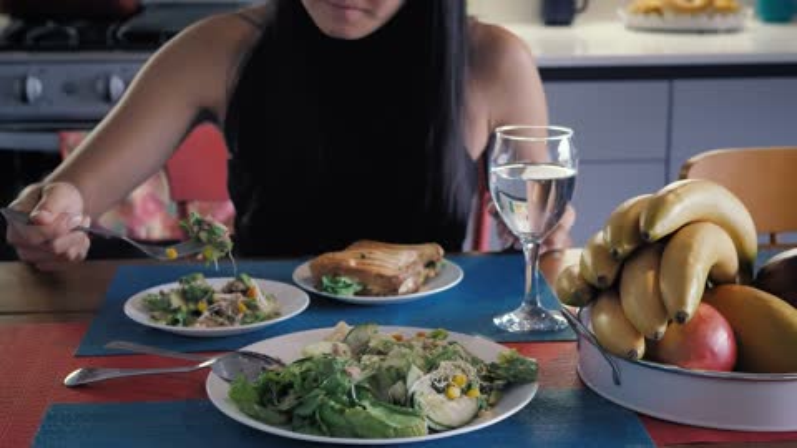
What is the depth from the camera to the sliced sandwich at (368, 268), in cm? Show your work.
Edges: (309, 266), (437, 271)
Physical span across the line of sight ≈ 14.1 cm
Span in the image = √((437 - 309)² + (271 - 266)²) = 128 px
Focal length ≈ 1210 px
Distance from the camera = focal length × physical span / span in the image = 1210 × 14.1 / 128 = 133.3 cm
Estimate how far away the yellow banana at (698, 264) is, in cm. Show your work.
Edges: (690, 223), (689, 320)
Physical span across the line of sight ≈ 7.9 cm
Span in the image = √((690 - 689)² + (320 - 223)²) = 97 px
Distance from the camera = focal length × physical span / span in the image = 1210 × 7.9 / 97 = 98.5 cm
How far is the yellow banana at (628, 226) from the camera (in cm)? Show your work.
Edges: (635, 196), (620, 260)
Physical span across the line of sight ≈ 5.6 cm
Span in the image = √((635 - 620)² + (260 - 196)²) = 66 px
Distance from the camera = focal length × physical span / span in the image = 1210 × 5.6 / 66 = 102.7 cm
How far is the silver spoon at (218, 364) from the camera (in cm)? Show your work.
Edges: (64, 384), (282, 361)
Physical span across the line of sight ≈ 19.3 cm
Span in the image = √((282 - 64)² + (384 - 361)²) = 219 px
Distance from the camera = focal length × physical span / span in the image = 1210 × 19.3 / 219 = 106.6 cm
